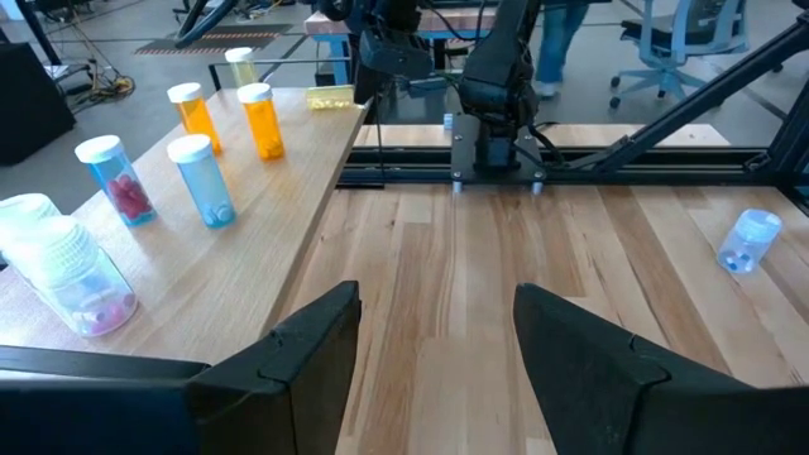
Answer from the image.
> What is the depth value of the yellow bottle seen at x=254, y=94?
~33.0 centimeters.
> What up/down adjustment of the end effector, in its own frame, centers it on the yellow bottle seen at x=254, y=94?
4.7 centimeters up.
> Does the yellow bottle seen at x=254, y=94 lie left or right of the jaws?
Left.
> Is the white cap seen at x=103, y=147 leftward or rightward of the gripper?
Left.
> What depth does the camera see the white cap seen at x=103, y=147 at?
~27.0 centimeters.
